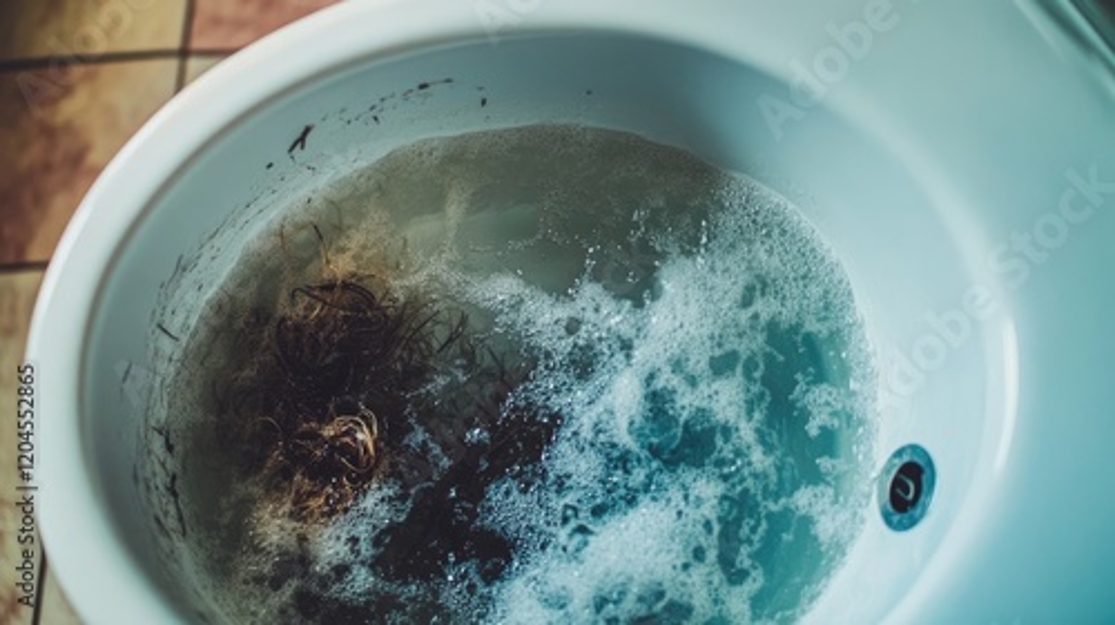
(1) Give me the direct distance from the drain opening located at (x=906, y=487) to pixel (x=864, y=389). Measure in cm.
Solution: It's about 8.8 centimetres.
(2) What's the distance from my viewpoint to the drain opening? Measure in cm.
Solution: I'd estimate 102.3 centimetres.
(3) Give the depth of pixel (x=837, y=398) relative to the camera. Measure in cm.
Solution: I'd estimate 110.1 centimetres.
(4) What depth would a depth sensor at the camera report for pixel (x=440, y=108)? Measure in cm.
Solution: Approximately 108.3 centimetres.
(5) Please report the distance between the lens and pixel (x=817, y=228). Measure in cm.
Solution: The camera is 110.5 centimetres from pixel (x=817, y=228).
